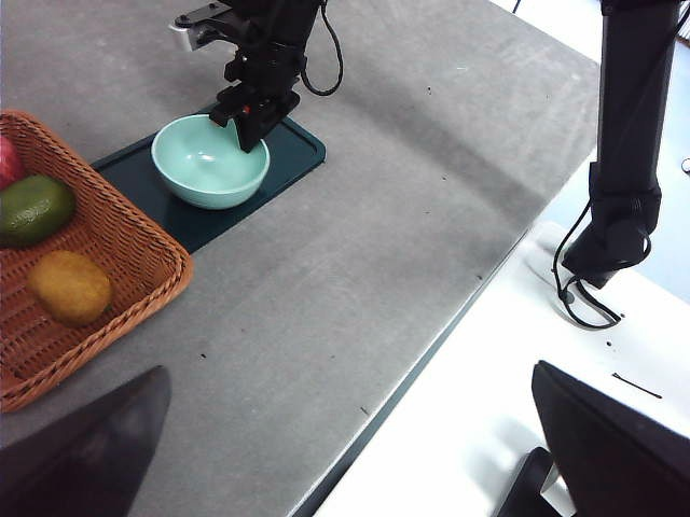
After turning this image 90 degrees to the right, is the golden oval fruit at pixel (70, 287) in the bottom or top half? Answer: top
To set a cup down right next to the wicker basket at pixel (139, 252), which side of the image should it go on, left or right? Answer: left
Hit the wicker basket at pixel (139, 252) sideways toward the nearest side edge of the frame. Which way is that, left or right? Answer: left
